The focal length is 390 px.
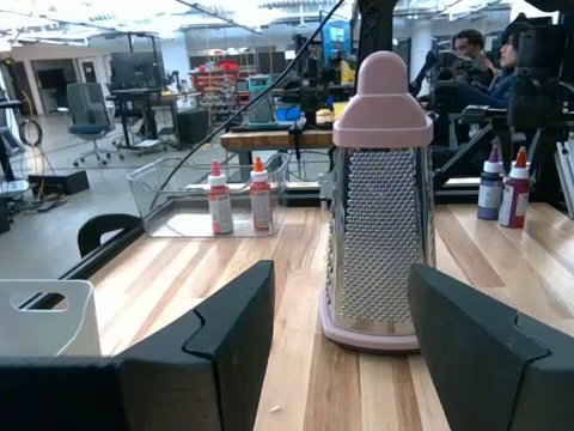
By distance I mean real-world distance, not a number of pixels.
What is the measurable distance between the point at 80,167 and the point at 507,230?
4.561 m

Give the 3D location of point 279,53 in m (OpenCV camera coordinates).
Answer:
(-0.077, -1.709, 4.102)

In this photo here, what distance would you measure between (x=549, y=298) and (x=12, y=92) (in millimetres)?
5088

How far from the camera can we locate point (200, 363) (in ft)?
0.188

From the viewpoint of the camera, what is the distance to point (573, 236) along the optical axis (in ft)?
1.816

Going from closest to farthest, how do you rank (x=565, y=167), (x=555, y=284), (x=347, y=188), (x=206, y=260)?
(x=347, y=188) → (x=555, y=284) → (x=206, y=260) → (x=565, y=167)

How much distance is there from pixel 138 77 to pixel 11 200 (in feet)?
5.917

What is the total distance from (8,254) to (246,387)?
3050mm

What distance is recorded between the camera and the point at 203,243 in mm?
635

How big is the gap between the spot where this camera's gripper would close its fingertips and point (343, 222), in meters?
0.229

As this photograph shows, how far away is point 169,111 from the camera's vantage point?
4.476 meters

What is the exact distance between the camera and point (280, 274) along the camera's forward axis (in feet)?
1.693

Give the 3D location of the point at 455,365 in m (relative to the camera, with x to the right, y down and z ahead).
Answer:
(0.035, 0.031, 0.077)

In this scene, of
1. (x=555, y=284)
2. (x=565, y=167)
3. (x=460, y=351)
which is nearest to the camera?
(x=460, y=351)

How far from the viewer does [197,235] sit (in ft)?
2.200

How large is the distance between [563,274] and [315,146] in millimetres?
1472

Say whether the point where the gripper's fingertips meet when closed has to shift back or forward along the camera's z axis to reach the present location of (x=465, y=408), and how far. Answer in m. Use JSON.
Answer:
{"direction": "back", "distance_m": 0.035}

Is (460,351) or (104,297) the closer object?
(460,351)

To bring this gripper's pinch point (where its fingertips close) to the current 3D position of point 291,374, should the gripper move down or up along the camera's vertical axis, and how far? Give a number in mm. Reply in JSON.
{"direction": "down", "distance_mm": 119}

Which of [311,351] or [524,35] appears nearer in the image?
[311,351]

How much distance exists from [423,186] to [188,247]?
0.416m

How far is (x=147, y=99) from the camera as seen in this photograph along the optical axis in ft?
13.899

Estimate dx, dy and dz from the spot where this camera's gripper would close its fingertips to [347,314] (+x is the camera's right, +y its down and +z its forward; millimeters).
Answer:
(39, 71, 245)

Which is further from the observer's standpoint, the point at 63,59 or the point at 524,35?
the point at 63,59

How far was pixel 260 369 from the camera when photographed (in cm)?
8.8

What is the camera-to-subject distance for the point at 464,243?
560mm

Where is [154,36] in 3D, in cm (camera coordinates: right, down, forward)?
(-141.8, -192.7, 425.3)
